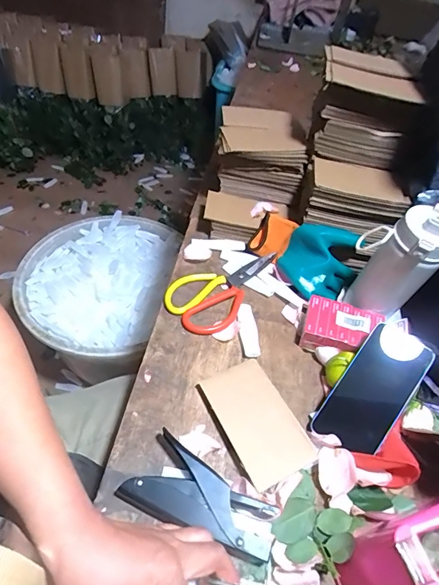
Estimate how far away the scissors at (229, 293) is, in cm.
58.0
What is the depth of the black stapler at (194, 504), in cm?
38.3
